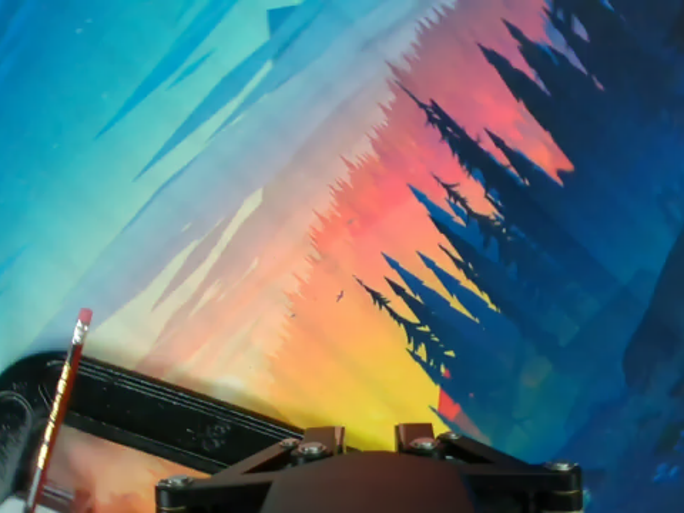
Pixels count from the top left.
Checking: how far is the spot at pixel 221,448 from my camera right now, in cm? 43.5
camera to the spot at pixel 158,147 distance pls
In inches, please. 16.6
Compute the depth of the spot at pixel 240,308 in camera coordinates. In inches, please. 17.1
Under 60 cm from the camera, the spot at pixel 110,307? yes
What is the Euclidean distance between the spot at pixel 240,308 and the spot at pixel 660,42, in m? 0.320
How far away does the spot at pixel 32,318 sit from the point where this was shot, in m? 0.439
